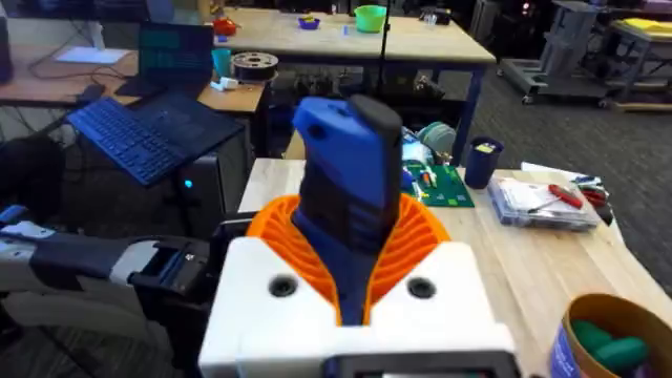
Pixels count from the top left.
(1) Along the viewing direction, how far away is pixel (484, 25)?
Solution: 4.55 metres.
(2) Next: pixel (475, 150) or the bucket at (588, 308), which is closer to the camera?
Solution: The bucket at (588, 308).
(3) which of pixel (14, 128) and the green vegetable at (608, 349) does the camera see from farther away
Solution: Pixel (14, 128).
